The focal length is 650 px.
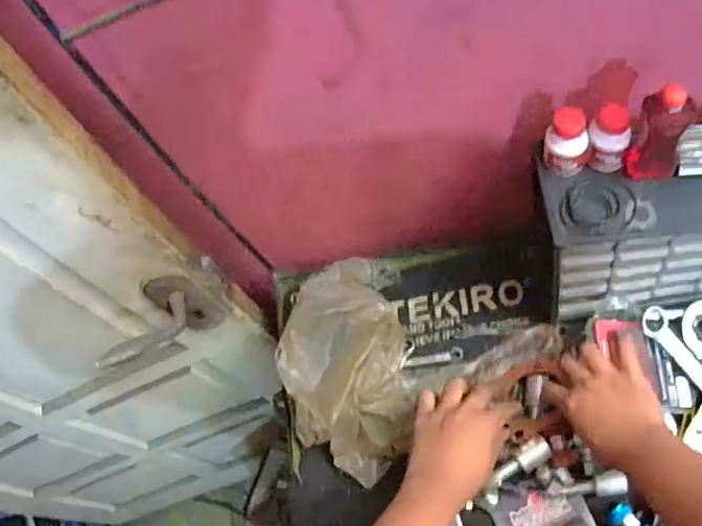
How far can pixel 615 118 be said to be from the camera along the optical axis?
1.720 ft

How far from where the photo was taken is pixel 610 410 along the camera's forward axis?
0.530 m

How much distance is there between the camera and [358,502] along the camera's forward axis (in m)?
0.720

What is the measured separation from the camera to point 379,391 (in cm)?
71.0

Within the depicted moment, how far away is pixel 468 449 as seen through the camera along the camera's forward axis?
1.921 feet

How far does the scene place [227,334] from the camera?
83.9 centimetres

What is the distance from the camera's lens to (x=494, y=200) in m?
0.771

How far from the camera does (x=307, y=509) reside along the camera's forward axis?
71.9 centimetres
